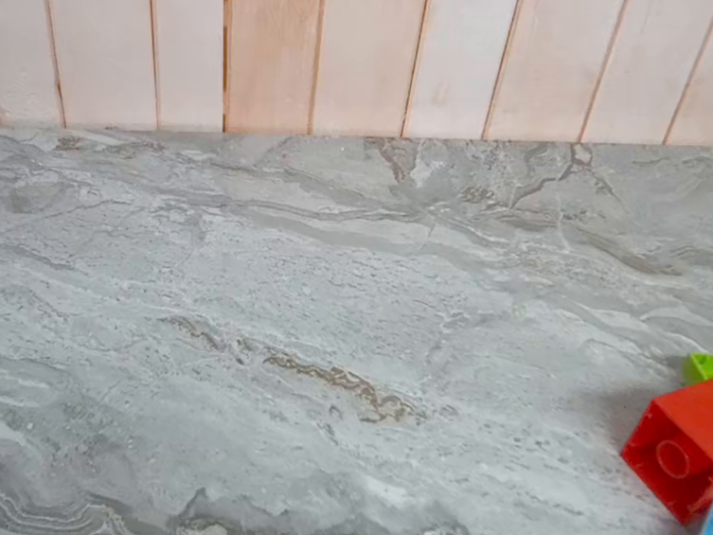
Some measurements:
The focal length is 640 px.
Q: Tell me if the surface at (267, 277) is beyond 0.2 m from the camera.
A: Yes.
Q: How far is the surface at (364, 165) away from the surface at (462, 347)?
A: Approx. 0.160 m.
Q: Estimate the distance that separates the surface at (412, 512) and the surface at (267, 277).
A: Approx. 0.134 m.
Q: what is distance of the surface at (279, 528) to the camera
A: Approx. 0.221 m.
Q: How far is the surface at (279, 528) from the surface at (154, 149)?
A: Approx. 0.266 m.
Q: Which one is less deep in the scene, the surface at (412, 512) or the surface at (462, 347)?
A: The surface at (412, 512).
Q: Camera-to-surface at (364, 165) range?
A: Approx. 0.423 m.
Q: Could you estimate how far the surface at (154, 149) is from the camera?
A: Approx. 0.405 m.
